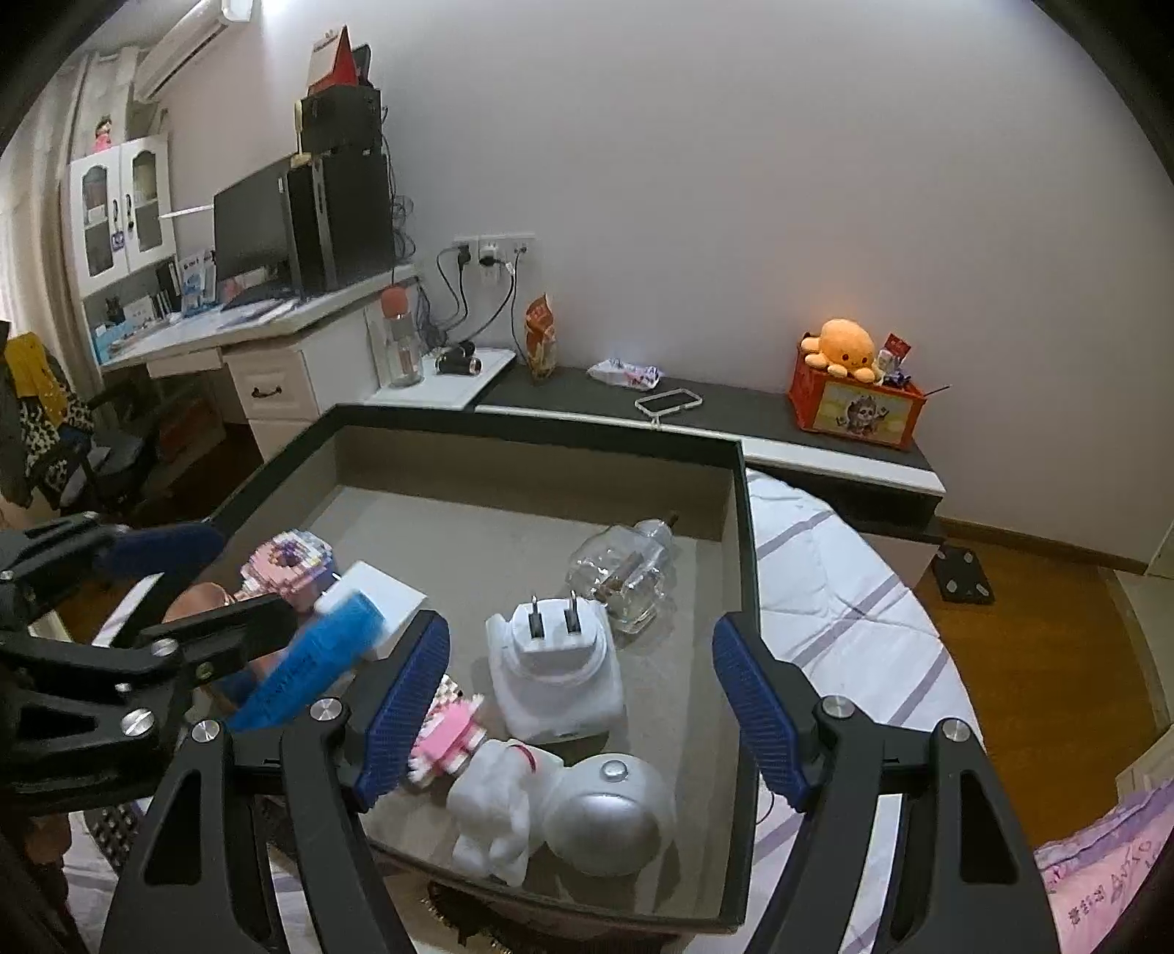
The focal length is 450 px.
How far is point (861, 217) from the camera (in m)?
0.79
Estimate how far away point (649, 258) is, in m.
1.02
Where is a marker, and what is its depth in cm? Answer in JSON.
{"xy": [312, 664], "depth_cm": 15.0}
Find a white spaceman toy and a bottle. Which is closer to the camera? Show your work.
White spaceman toy: at (565, 807), depth ~ 10.8 cm
Bottle: at (627, 572), depth ~ 21.3 cm
Compare the depths: 10.8 < 21.3
Closer: white spaceman toy
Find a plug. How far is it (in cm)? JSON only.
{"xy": [554, 675], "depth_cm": 14.2}
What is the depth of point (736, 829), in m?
0.10
